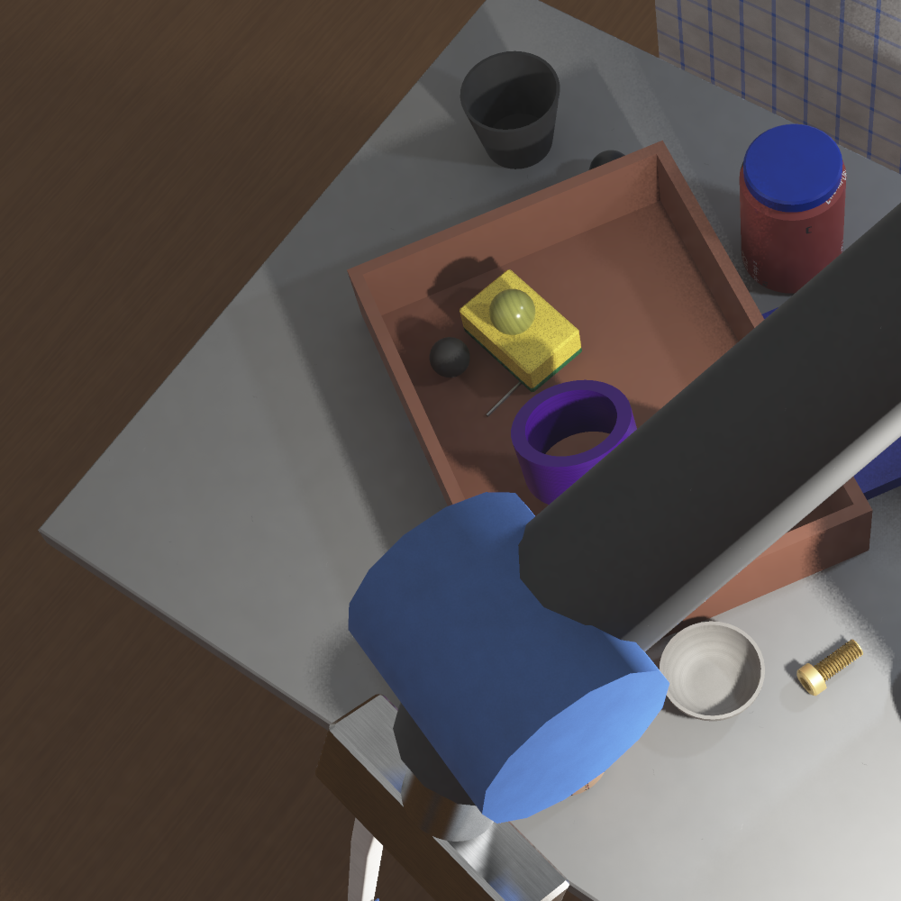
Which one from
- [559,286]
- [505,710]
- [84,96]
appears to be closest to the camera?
[505,710]

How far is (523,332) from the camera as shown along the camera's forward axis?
1.831 m

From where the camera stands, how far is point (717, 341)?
1.846m

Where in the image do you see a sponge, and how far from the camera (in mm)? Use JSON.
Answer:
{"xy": [526, 348], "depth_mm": 1824}

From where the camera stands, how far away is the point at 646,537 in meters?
0.983

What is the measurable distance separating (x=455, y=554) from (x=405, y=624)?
0.041 m

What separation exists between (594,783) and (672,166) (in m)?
0.546

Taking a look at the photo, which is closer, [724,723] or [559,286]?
[724,723]

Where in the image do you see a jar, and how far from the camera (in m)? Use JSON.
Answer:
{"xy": [791, 205], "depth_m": 1.742}

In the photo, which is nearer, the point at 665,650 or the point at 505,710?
the point at 505,710

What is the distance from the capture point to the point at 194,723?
8.108 feet

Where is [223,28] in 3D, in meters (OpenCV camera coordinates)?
(-0.315, -0.587, 2.953)

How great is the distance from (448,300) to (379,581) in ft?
2.991

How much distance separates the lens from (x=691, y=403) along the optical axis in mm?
997

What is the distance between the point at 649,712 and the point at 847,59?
1405 mm

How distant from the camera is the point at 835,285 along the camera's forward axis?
3.233 ft

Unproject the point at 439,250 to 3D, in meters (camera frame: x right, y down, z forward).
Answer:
(-0.010, -0.175, 1.855)

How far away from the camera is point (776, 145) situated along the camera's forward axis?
1.768m

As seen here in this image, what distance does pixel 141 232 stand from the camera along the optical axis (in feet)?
9.218
